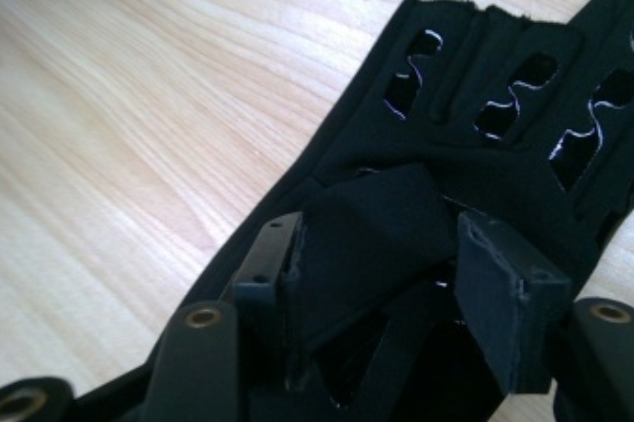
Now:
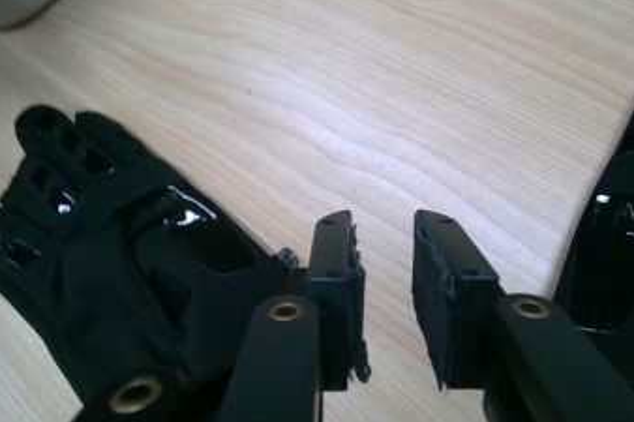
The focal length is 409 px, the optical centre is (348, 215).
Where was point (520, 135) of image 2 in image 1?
out of view
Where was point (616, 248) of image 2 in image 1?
out of view
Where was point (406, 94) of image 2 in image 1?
out of view
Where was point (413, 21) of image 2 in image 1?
out of view
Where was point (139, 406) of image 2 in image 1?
on the gripper
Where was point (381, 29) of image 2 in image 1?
out of view
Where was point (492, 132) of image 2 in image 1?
out of view
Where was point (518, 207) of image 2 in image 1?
out of view
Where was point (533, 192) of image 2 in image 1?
out of view
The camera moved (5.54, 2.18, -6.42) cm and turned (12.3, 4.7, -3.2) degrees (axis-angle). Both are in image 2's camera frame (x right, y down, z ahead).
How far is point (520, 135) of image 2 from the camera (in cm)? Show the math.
In image 1: out of view, so can't triangulate
Estimated depth: about 20.7 cm
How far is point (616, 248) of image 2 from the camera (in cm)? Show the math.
In image 1: out of view, so can't triangulate
Estimated depth: about 16.7 cm
